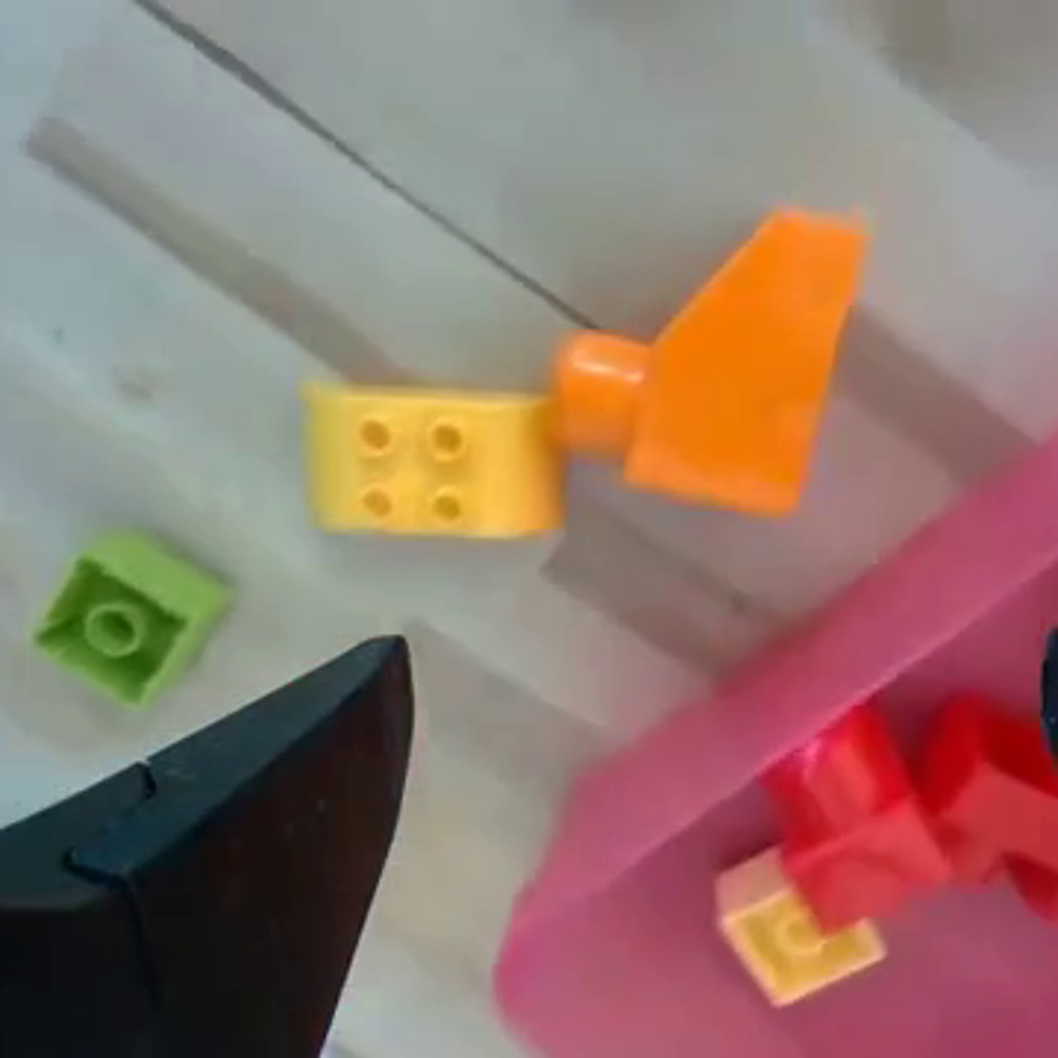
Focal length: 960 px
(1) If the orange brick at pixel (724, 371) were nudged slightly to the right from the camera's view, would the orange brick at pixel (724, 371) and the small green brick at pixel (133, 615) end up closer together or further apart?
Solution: further apart
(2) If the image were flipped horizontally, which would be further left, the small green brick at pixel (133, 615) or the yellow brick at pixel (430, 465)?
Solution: the yellow brick
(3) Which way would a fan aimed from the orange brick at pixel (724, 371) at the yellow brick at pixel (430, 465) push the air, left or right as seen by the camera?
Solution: left
